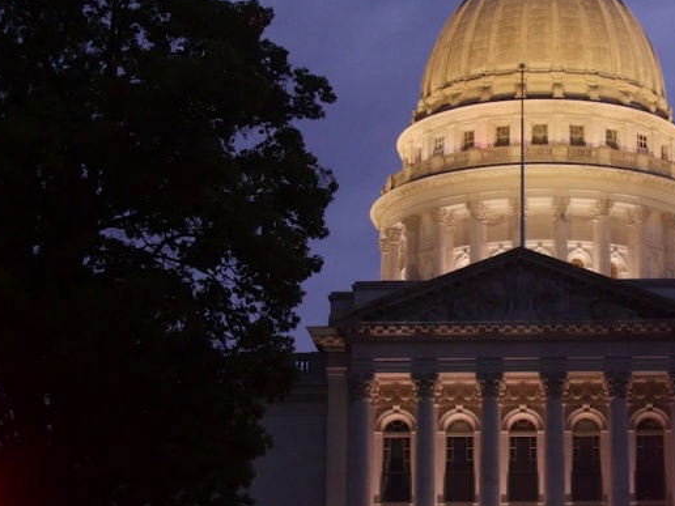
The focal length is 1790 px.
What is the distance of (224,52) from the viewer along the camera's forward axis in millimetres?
32603

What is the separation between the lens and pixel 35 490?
112 ft

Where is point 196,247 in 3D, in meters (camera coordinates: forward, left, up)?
(34.32, 2.63, 0.10)

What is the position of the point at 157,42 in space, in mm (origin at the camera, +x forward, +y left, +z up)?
(35340, 3454, 4074)

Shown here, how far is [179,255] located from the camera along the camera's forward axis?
115ft

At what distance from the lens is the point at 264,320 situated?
115 ft

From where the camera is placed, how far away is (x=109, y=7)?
35002mm

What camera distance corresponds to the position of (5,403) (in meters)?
35.5

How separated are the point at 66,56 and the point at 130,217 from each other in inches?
131

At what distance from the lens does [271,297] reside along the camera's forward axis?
35.0 metres

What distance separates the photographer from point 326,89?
3684cm

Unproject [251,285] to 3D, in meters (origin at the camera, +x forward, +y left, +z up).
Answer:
(35.14, 1.65, -0.64)

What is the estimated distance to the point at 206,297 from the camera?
35140 millimetres
